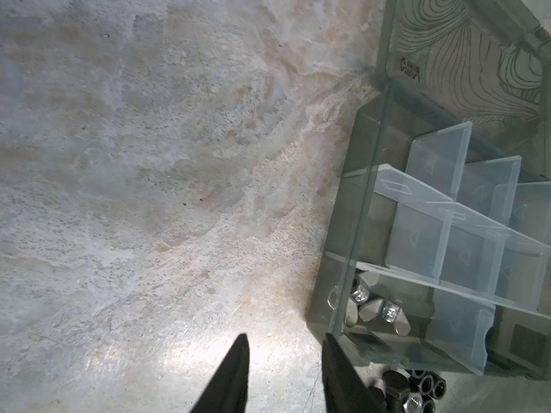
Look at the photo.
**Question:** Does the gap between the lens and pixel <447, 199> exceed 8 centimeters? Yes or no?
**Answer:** yes

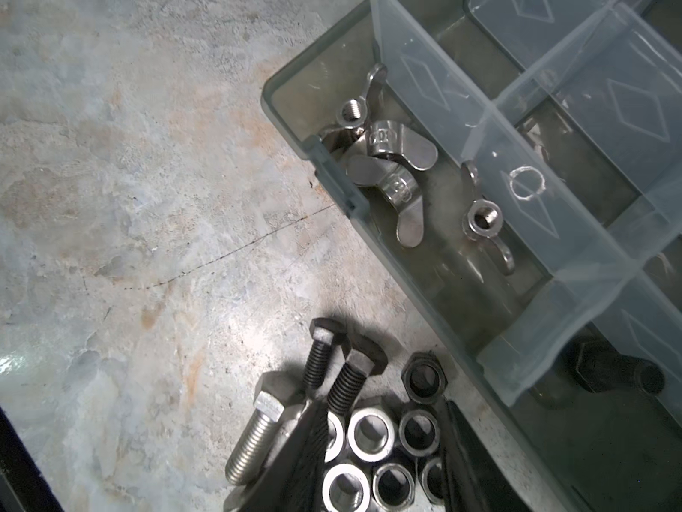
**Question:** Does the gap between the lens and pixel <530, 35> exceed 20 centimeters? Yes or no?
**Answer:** no

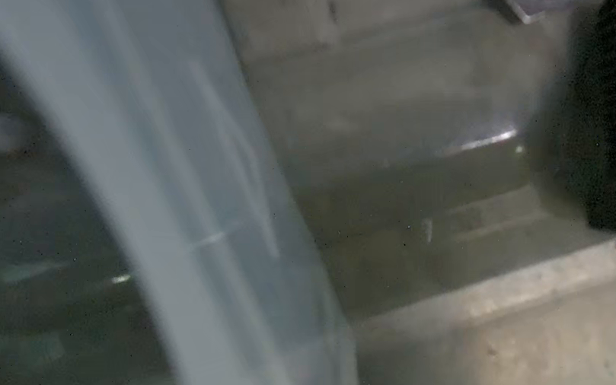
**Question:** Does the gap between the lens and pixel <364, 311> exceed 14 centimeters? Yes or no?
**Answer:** no

